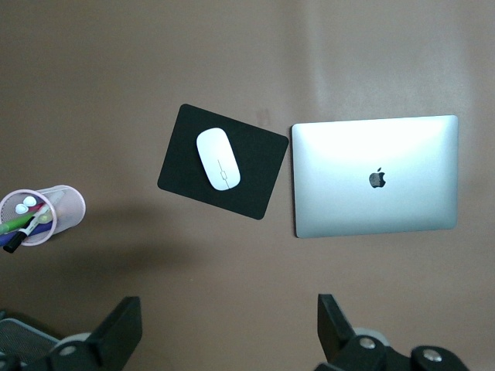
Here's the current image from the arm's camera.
Which of these is tinier in real life, the silver laptop at pixel x=370, y=177 or the mouse at pixel x=215, y=152?
Options: the mouse | the silver laptop
the mouse
Relative to the silver laptop at pixel x=370, y=177, is the mouse at pixel x=215, y=152 on the left or the right in the image?
Options: left | right
left
